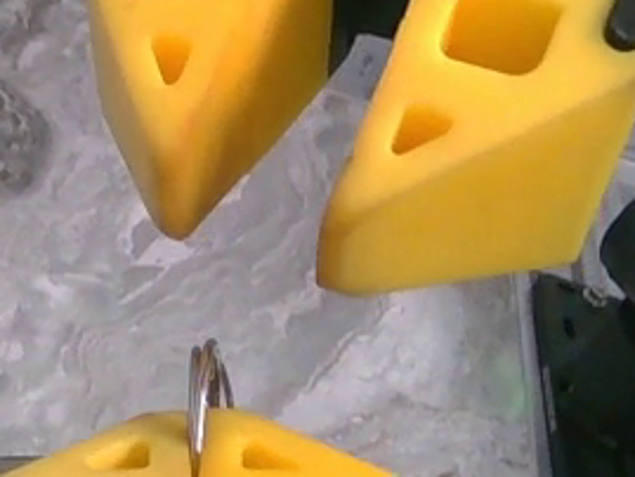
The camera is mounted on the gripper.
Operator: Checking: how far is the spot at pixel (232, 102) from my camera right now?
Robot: Roughly 0.105 m
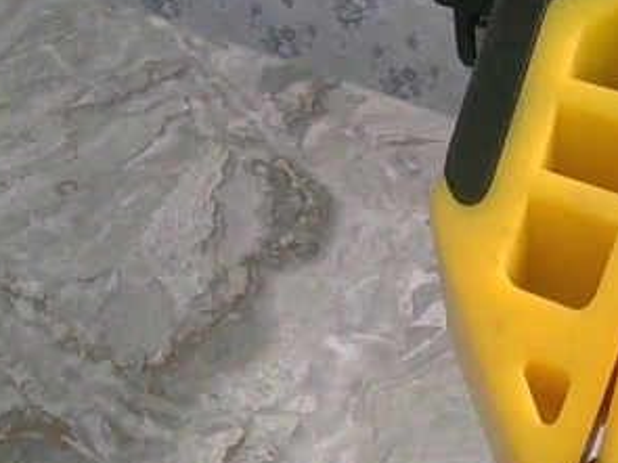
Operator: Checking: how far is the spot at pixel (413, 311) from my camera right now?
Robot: Roughly 0.477 m
